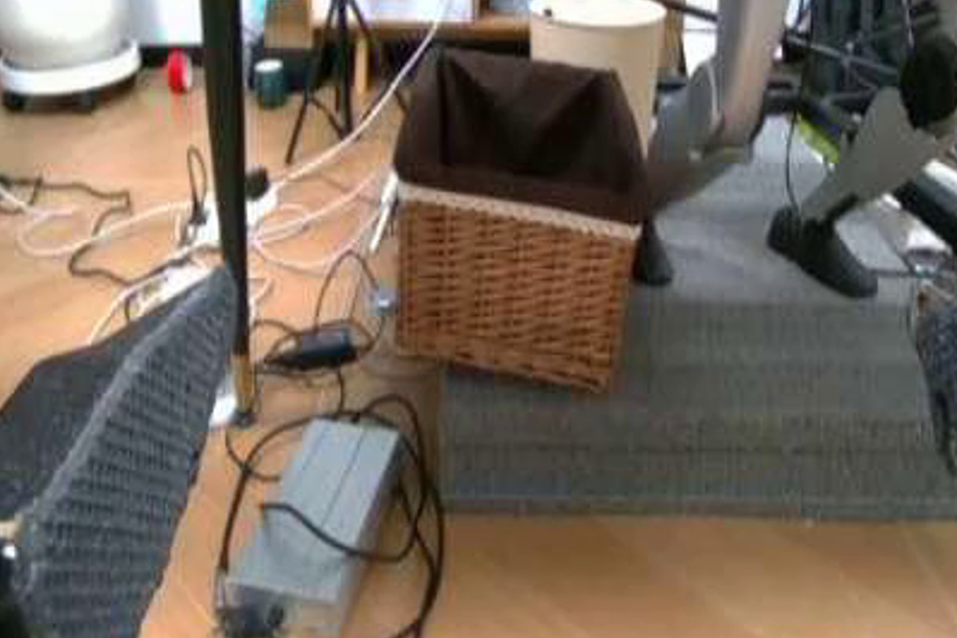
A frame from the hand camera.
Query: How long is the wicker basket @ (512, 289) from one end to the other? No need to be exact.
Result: 11 inches
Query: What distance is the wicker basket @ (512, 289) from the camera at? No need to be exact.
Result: 38 inches
